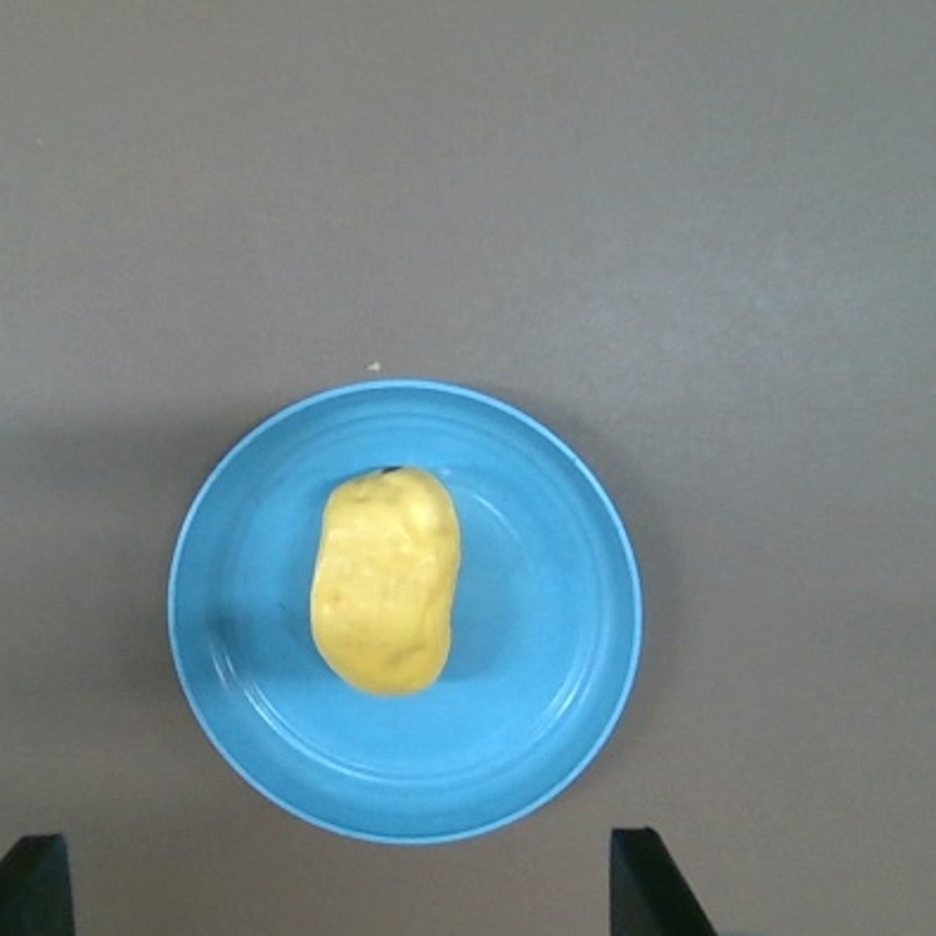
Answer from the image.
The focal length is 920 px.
[request] If you measured the potato with a tape, what would you get along its longest side, in inches?
[reply] 3
[request] 1 inch of clearance, enough for the potato? Return a boolean.
[reply] False
[request] Give me the range from the camera to the potato. Use inches.
[reply] 14
